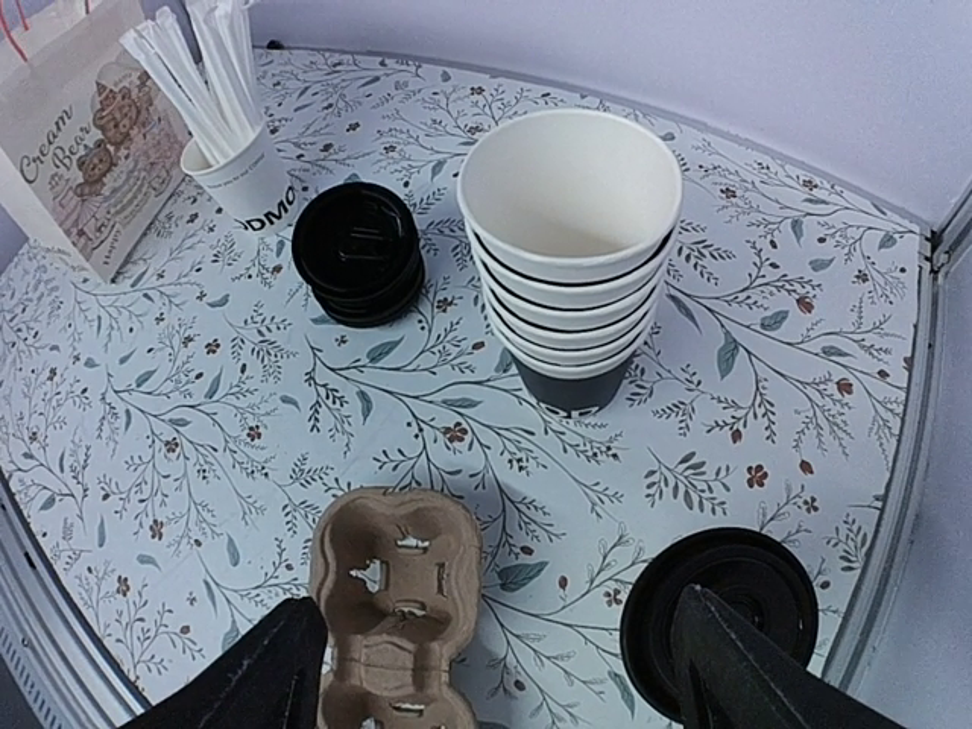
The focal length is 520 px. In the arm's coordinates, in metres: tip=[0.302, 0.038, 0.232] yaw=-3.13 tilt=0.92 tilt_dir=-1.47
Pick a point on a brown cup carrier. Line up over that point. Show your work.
Brown cup carrier: at (397, 580)
Where the gripper would land: (540, 611)
Gap right in the image ~ -0.091 m
Gap up in the image ~ 0.021 m
Image right, in the arm's axes = (cos(yaw), sin(yaw)) = (cos(-3.13), sin(-3.13)) = (-1.000, -0.012)
Image up, in the arm's axes = (-sin(yaw), cos(yaw)) = (0.012, -1.000)
Move = gap right * image right + gap up * image up = -0.091 * (-1.000, -0.012) + 0.021 * (0.012, -1.000) = (0.091, -0.020) m
Goal = tip + move = (0.302, 0.038) + (0.091, -0.020) = (0.393, 0.018) m
Distance to move = sqrt(0.091**2 + (-0.020)**2) = 0.093 m
Lined up already (within 0.02 m)? 0.093 >= 0.02, so no
